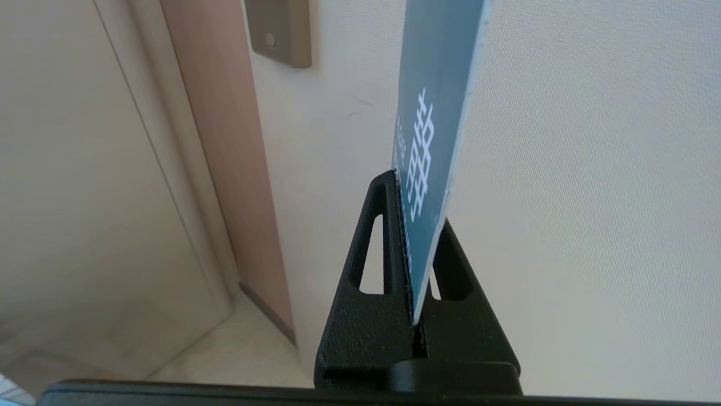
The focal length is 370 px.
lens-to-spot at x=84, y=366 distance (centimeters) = 78
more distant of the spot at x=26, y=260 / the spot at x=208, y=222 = spot at x=208, y=222
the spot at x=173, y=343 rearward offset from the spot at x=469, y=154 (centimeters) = 65
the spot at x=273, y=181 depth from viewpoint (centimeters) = 58
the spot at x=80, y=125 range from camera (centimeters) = 60
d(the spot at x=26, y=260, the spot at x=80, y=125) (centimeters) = 25
